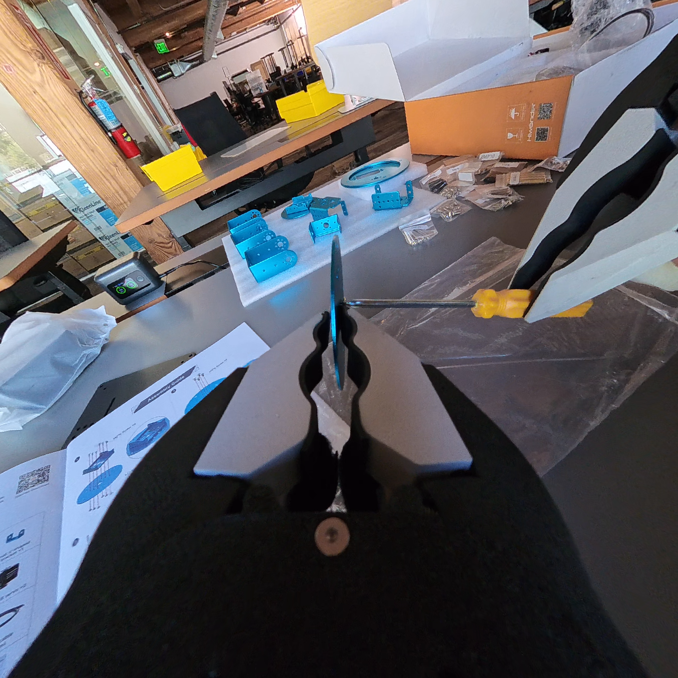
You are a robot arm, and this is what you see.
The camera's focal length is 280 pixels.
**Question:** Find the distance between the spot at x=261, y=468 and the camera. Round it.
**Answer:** Its depth is about 6 cm.

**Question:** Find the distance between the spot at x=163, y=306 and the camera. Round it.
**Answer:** Its depth is about 44 cm.

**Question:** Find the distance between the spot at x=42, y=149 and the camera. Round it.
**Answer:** Its depth is about 279 cm.

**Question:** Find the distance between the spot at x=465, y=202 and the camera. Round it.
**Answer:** Its depth is about 37 cm.

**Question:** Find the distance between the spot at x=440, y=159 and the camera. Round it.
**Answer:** Its depth is about 51 cm.

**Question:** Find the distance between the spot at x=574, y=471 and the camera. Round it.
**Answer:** Its depth is about 15 cm.

